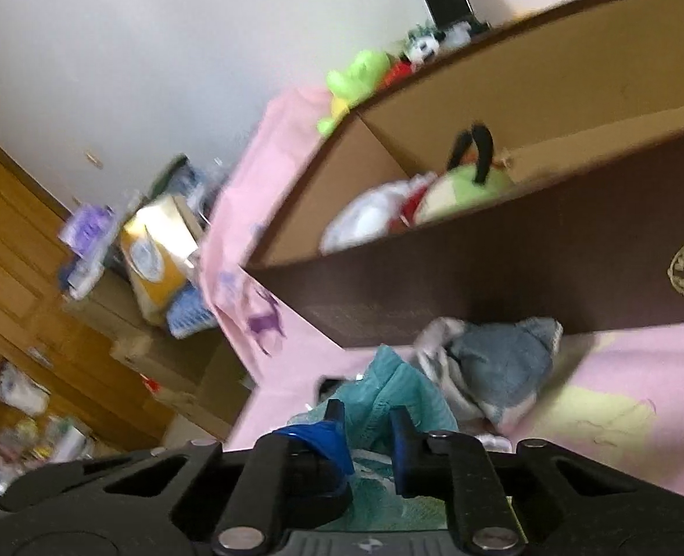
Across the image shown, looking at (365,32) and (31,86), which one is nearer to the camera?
(365,32)

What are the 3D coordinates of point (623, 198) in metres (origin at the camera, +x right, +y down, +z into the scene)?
(0.091, -0.028, 0.119)

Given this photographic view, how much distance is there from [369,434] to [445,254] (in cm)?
8.3

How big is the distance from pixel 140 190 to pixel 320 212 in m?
1.43

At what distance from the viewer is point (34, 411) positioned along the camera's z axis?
5.869 feet

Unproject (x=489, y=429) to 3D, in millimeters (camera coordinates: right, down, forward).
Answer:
(68, 70, 185)

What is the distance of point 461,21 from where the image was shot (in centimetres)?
54.5

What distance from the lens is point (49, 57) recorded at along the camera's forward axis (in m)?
1.05

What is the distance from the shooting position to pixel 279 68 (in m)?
0.85

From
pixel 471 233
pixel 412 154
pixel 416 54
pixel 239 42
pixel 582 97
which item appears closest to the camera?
pixel 471 233

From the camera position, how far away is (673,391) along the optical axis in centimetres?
14.3

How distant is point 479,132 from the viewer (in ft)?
0.74

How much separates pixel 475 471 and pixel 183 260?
2.725 feet

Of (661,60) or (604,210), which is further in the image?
(661,60)

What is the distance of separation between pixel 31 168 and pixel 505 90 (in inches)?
92.67

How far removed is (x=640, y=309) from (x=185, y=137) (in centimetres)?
123.6

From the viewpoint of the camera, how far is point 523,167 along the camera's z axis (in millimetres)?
324

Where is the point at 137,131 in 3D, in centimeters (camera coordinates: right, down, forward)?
(-65.7, -47.5, 122.2)

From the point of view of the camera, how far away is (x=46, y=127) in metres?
1.42

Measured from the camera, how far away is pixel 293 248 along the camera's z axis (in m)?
0.32

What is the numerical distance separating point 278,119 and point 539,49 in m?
0.65

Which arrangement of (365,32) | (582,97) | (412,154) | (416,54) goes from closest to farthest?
(582,97), (412,154), (416,54), (365,32)
